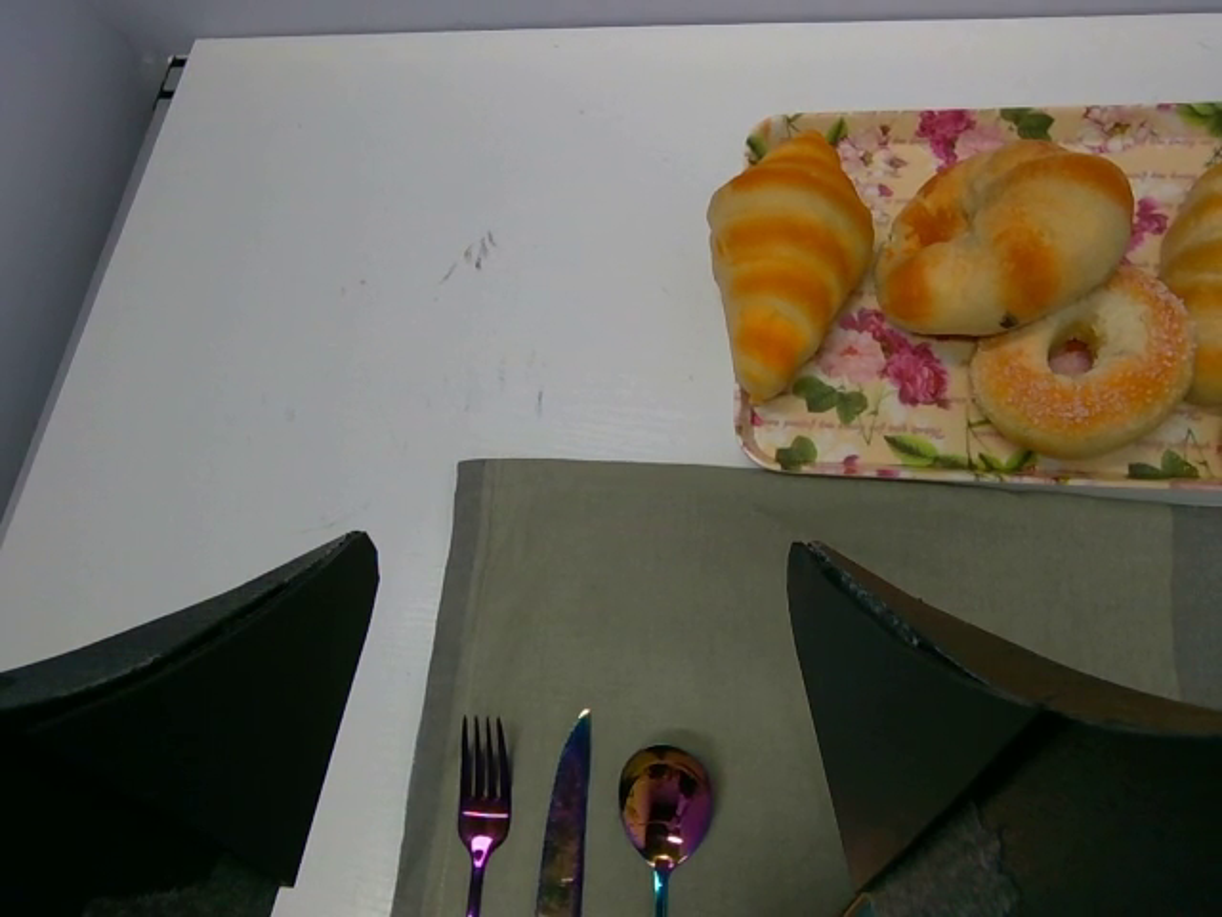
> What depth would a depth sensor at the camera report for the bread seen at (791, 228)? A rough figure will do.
351 mm
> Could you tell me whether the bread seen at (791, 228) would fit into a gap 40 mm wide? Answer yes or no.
no
